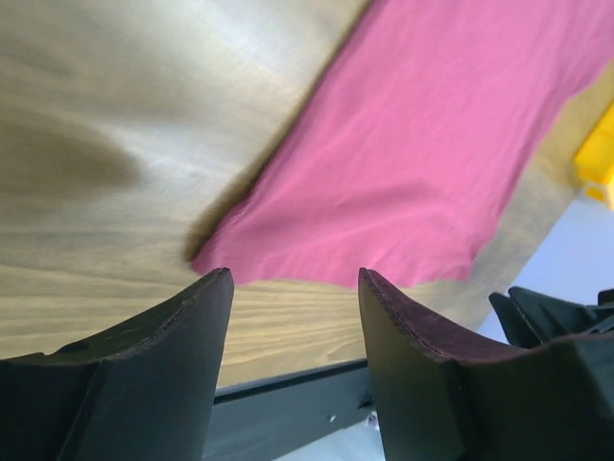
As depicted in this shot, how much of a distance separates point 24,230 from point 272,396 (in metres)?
0.264

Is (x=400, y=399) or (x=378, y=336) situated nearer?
(x=400, y=399)

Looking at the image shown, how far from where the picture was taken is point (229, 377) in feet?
0.952

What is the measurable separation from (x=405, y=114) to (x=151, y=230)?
17.6 cm

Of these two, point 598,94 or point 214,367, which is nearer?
point 214,367

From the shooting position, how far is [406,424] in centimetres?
8.1

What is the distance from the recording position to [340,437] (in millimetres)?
568

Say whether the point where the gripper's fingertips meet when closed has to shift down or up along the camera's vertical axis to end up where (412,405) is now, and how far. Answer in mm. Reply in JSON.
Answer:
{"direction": "down", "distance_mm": 18}

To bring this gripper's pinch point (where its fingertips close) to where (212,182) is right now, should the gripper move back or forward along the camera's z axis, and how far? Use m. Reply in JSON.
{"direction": "forward", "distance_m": 0.036}

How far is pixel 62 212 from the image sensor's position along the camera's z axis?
0.149 m

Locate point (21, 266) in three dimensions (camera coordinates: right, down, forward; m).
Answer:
(-0.116, 0.012, 0.150)

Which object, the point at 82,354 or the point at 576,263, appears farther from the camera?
the point at 576,263

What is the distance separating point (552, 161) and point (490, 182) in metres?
0.171

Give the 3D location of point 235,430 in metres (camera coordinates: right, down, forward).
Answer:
(-0.068, 0.178, 0.340)

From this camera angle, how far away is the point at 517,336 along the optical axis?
0.475 metres

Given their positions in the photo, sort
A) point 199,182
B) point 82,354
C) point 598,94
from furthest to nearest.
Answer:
point 598,94 > point 199,182 > point 82,354

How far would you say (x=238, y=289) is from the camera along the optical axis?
0.789 ft

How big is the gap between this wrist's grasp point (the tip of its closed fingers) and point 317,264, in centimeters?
13.1

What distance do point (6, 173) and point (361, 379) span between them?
44.4cm

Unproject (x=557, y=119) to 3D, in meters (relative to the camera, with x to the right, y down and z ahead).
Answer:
(0.291, -0.136, 0.435)

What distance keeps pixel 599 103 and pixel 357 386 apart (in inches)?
19.67

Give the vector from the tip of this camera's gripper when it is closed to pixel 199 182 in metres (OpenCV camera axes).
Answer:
(-0.047, -0.042, 0.031)

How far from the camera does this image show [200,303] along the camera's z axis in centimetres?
10.8

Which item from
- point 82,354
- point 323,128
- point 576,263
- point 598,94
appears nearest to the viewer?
point 82,354

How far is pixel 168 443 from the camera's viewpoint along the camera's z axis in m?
0.085

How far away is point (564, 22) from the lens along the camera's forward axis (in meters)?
0.322

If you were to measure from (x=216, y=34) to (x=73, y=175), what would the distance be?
7.9 cm
